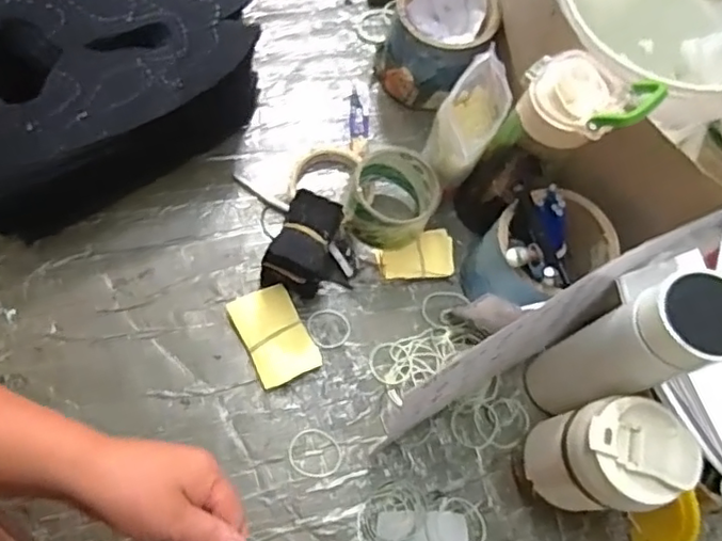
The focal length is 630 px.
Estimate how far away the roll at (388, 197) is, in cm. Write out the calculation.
Edge pixels: (393, 145), (393, 249)
Physical size ~ 10.7 cm
Size in the image = 249 - 145 = 104 px
Depth = focal length * physical size / size in the image = 630 * 10.7 / 104 = 64.8 cm
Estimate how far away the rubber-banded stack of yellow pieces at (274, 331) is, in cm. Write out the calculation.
Edge pixels: (253, 291), (297, 379)
Physical size ~ 9.8 cm
Size in the image = sqrt((297 - 253)**2 + (379 - 291)**2) = 98 px
Depth = focal length * physical size / size in the image = 630 * 9.8 / 98 = 63.0 cm
